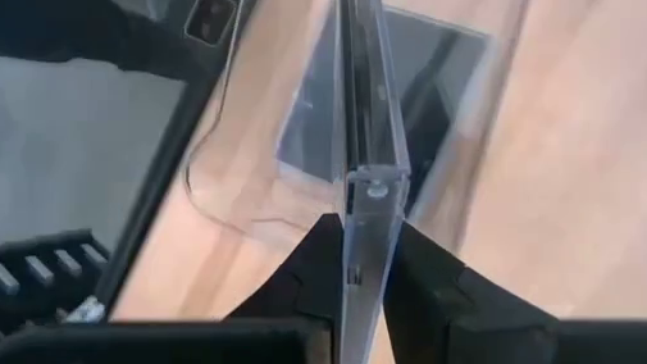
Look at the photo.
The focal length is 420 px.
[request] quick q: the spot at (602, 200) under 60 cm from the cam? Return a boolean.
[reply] True
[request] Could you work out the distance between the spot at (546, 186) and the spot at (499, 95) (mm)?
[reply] Looks like 69 mm.
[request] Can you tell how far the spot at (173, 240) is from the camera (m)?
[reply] 0.393 m from the camera.
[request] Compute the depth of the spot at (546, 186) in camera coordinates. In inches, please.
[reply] The camera is 11.1 in from the spot at (546, 186).
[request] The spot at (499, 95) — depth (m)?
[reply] That's 0.287 m.
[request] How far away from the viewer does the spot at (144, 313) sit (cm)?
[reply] I'd say 41.1 cm.
